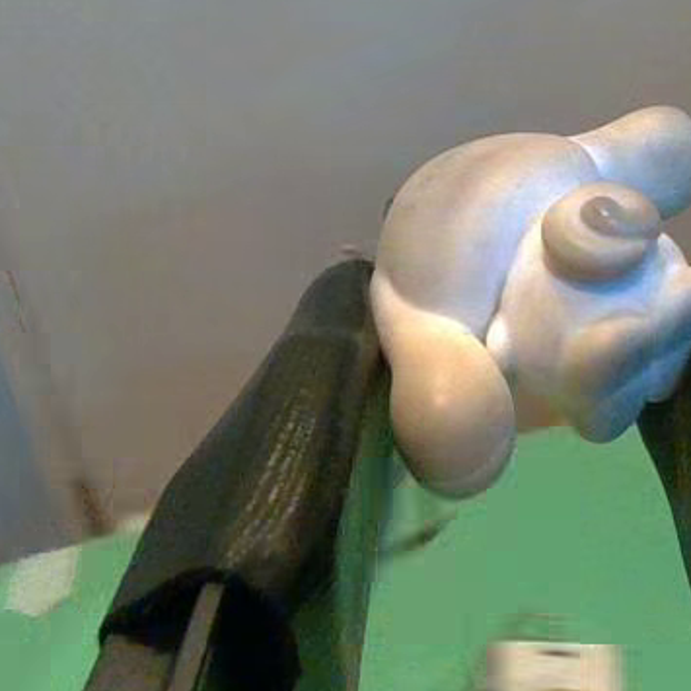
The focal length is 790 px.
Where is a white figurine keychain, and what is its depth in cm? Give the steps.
Position in the image: (540, 302)
Opposite edges: (519, 135), (573, 426)
Size in pixels = √((573 − 519)² + (426 − 135)²) = 296 px
Real size ≈ 3.2 cm
Depth = focal length × real size ÷ size in pixels = 790 × 3.2 ÷ 296 = 8.5 cm
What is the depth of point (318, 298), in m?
0.086
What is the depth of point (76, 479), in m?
0.942
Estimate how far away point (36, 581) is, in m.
0.459
